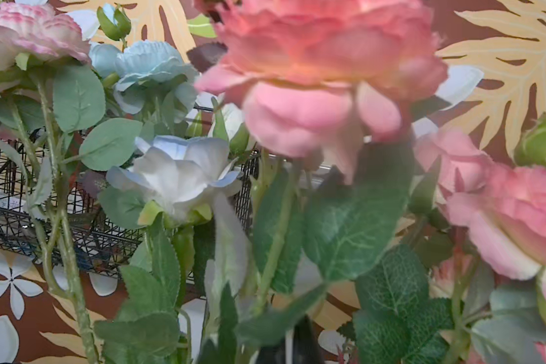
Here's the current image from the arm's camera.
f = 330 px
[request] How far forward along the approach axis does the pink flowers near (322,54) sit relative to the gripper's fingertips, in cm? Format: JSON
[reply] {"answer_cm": 1.4}
